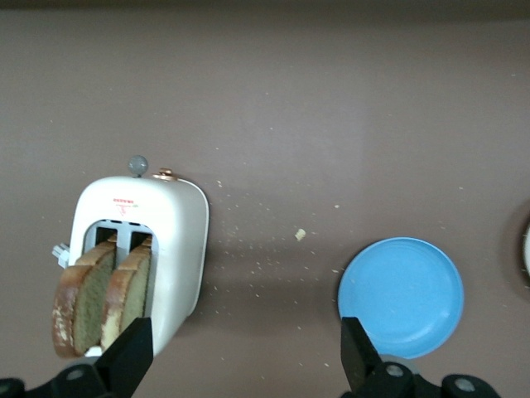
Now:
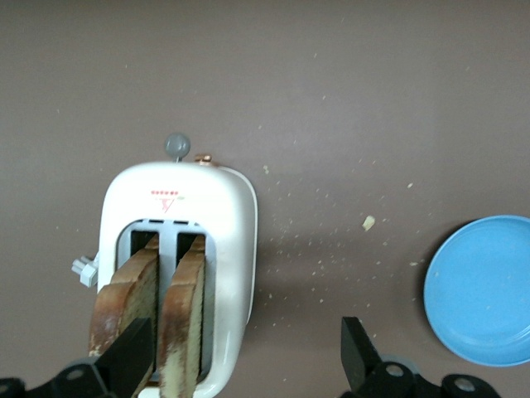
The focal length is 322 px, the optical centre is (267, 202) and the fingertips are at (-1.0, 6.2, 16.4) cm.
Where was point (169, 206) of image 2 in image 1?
[126, 211]
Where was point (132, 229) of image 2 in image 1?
[97, 226]
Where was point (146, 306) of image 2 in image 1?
[101, 284]
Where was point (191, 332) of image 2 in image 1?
[130, 305]
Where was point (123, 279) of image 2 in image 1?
[84, 263]
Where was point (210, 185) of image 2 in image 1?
[158, 198]
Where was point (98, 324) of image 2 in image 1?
[61, 292]
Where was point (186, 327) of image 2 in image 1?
[123, 299]
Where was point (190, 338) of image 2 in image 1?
[127, 309]
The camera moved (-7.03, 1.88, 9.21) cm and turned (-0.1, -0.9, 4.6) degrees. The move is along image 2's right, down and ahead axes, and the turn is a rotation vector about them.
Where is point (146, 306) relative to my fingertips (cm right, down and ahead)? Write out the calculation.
Same point in image 1: (101, 284)
Lens distortion: small
With the camera's turn undone = (101, 284) rotated by (0.1, 0.9, -4.6) degrees = (114, 296)
Disparity in x = 114 - 146 = -32 px
Pixels from centre = 114 - 267 = -153 px
Depth = (focal length × move right - pixels from centre × move ahead) / disparity = (322 × (-7.03) - (-153) × 9.21) / (-32) = (-2263.66 - (-1409.13)) / (-32) = -854.53 / (-32) = 26.7 cm
Right of the camera ≈ -10.1 cm
Down from the camera ≈ 8.7 cm
From the fingertips = (right, down, depth) - fingertips = (-10.1, 8.7, 26.7) - (-1.0, 6.2, 16.4) = (-9.1, 2.5, 10.3) cm
Between the fingers? no
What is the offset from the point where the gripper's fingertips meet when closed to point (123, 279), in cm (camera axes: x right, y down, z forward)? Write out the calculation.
Same point in image 1: (84, 263)
Lens distortion: small, but the parallax is too slight for a reliable depth
Estimated depth ≈ 23.6 cm
Right of the camera ≈ -10.7 cm
Down from the camera ≈ 5.7 cm
From the fingertips = (right, down, depth) - fingertips = (-10.7, 5.7, 23.6) - (-1.0, 6.2, 16.4) = (-9.7, -0.5, 7.2) cm
Between the fingers? no
